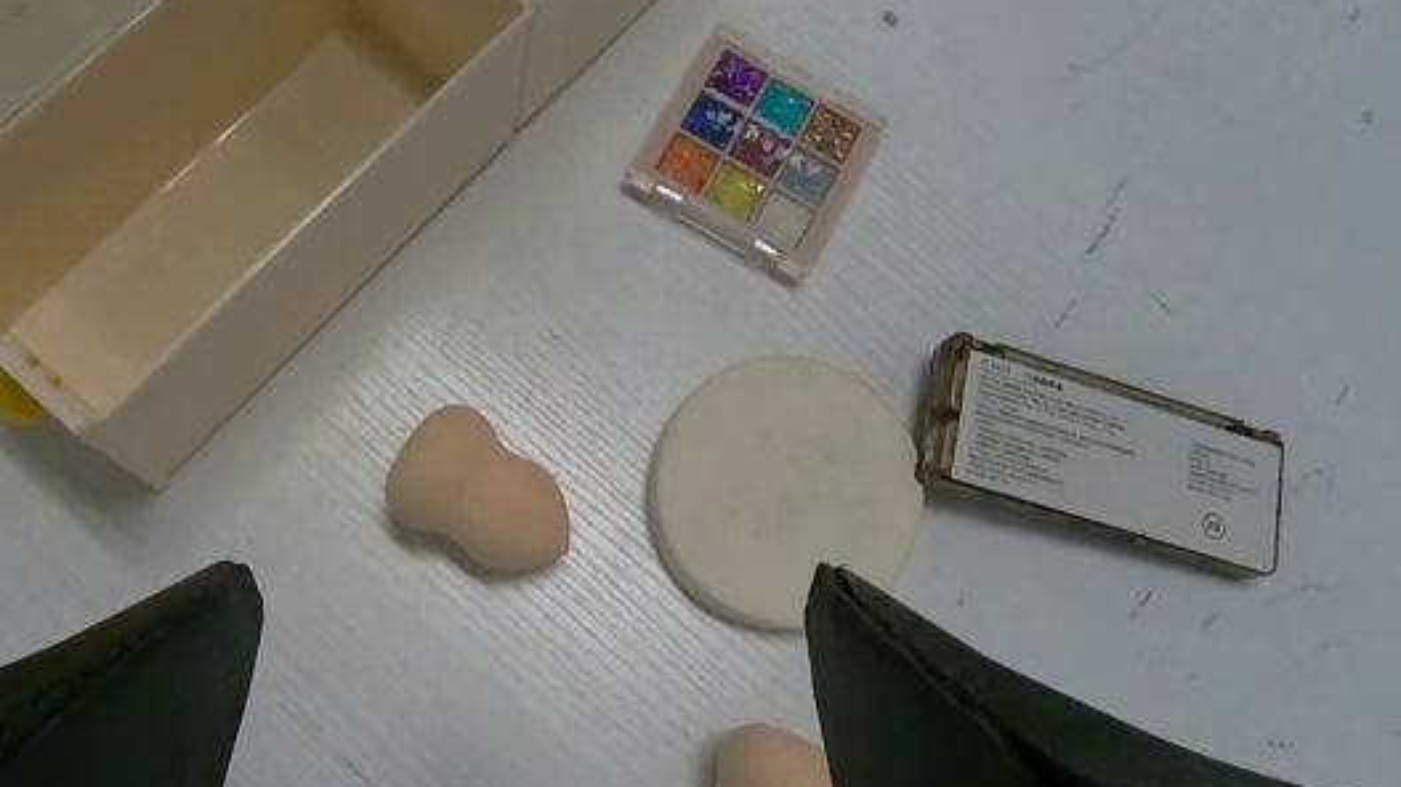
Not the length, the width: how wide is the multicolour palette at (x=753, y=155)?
7.0 cm.

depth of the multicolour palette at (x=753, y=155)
36.3 cm.

